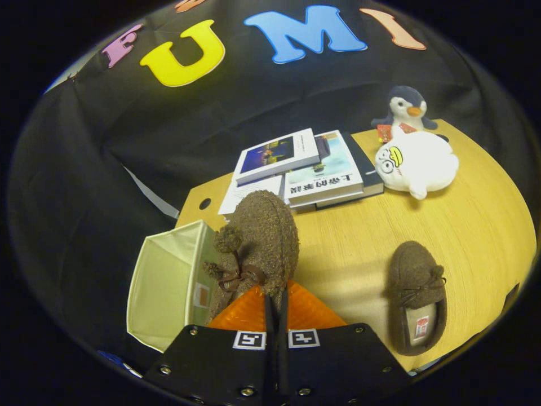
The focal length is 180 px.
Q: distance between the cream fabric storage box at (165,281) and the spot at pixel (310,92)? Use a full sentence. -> The distance of the cream fabric storage box at (165,281) from the spot at pixel (310,92) is about 78.5cm.
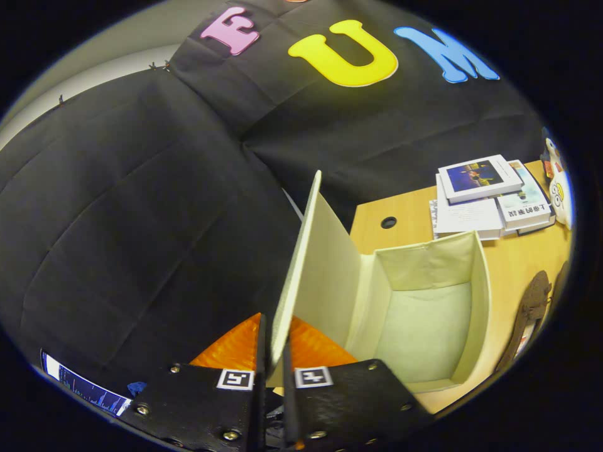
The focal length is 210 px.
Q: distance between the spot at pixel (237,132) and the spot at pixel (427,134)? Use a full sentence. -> The distance of the spot at pixel (237,132) from the spot at pixel (427,134) is about 79.2cm.
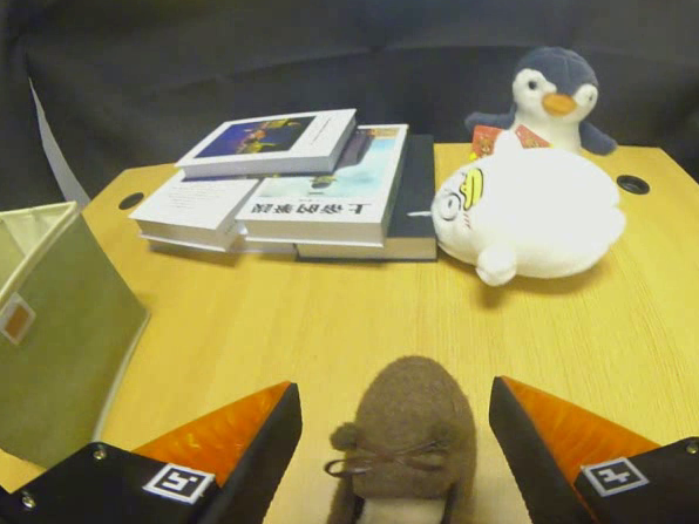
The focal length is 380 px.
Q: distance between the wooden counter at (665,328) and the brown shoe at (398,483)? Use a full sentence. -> The distance of the wooden counter at (665,328) from the brown shoe at (398,483) is about 30.2cm.
